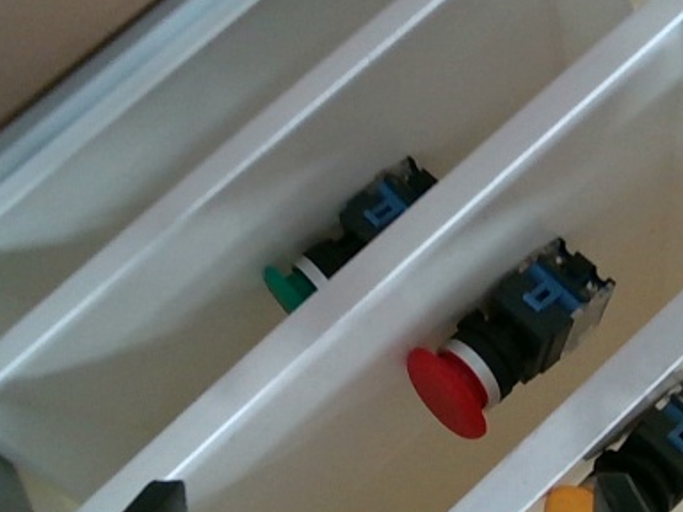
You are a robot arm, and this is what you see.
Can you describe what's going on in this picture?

The view looks down at an angle on pale compartments separated by long white dividers. Three push-button switches with black bodies and blue parts sit in separate compartments, with green, red and orange caps. Dark gripper tips show along the bottom edge.

How far away does the spot at pixel column 59, row 153 sit from the point where this was shot? (in cm)

27.2

For this image, determine the depth of the red button seen at column 450, row 392. (in cm)

23.6

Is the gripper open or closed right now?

It looks open, with its two dark tips well apart.

How far does the green button seen at column 290, row 287 sit from the red button seen at column 450, row 392? (in cm)

7.6

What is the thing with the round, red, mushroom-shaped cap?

A red push-button switch.

For this image, determine the depth of the green button seen at column 290, row 287. (in cm)

27.3

